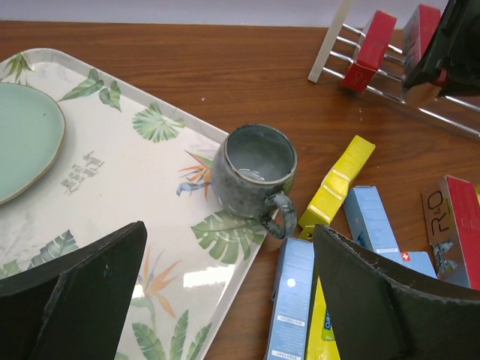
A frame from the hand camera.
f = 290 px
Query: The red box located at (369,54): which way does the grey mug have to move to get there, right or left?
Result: right
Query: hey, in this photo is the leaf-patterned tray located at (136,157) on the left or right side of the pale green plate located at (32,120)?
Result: right
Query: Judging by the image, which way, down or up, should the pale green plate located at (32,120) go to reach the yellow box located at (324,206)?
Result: down
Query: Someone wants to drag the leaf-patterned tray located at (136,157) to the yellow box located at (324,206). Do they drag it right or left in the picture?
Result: right
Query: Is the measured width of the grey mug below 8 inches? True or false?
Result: true
